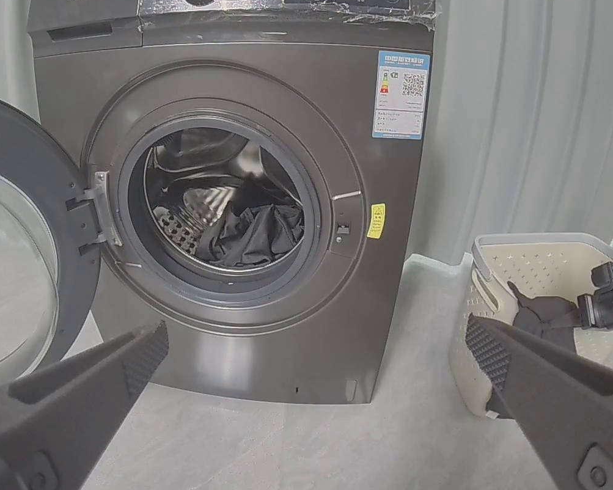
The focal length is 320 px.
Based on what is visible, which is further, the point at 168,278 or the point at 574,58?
the point at 574,58

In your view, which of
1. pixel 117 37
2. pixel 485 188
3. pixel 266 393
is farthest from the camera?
pixel 485 188

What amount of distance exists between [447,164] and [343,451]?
87.8cm

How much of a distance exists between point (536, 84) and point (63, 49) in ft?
3.98

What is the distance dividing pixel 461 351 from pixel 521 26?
3.159ft

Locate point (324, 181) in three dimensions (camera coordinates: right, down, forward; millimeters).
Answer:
(25, -86, 432)

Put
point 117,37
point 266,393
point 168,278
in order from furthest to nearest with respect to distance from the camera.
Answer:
point 266,393, point 168,278, point 117,37

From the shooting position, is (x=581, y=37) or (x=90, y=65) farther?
(x=581, y=37)

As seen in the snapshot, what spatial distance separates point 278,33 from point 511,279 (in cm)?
76.4

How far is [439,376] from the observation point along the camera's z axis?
2.522 ft

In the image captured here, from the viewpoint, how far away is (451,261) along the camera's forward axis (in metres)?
1.15

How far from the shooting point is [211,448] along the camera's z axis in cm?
61.2

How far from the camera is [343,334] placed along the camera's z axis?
0.57 m

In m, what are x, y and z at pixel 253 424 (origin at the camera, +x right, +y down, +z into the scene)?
(-0.111, 0.393, 0.668)

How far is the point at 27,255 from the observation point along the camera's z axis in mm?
350

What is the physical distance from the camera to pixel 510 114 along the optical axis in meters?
0.87

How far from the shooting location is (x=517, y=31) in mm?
721

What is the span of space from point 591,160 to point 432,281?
2.585 feet

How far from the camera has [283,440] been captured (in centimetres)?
64.1

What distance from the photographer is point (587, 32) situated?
26.47 inches

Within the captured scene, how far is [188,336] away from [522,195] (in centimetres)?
114.3

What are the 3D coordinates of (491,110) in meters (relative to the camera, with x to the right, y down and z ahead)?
(0.584, -0.392, 0.840)
